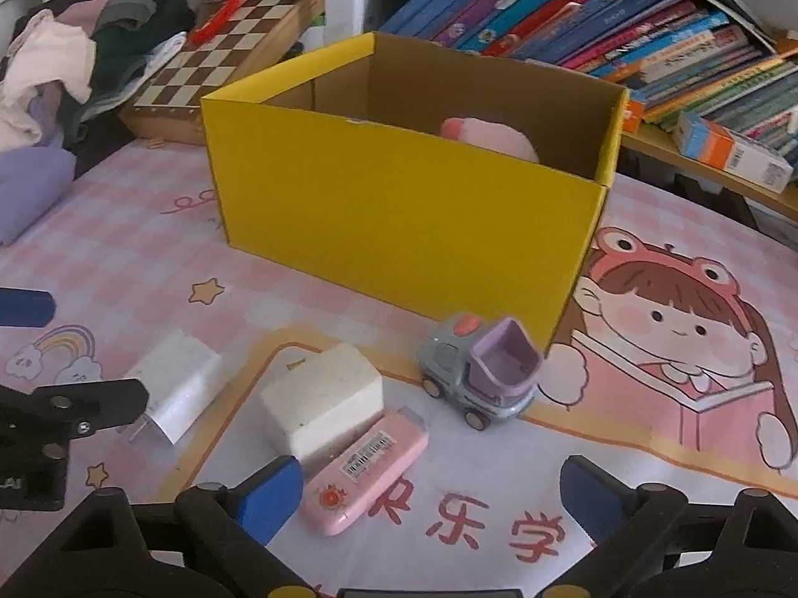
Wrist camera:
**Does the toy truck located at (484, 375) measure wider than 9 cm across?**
nope

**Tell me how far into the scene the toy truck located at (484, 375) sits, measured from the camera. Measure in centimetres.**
About 21.3 cm from the camera.

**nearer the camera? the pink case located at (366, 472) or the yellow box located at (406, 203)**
The pink case is closer to the camera.

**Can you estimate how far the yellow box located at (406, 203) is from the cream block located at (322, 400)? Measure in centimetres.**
Approximately 10.6 cm.

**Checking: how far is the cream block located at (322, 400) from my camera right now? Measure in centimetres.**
Roughly 19.5 cm from the viewpoint.

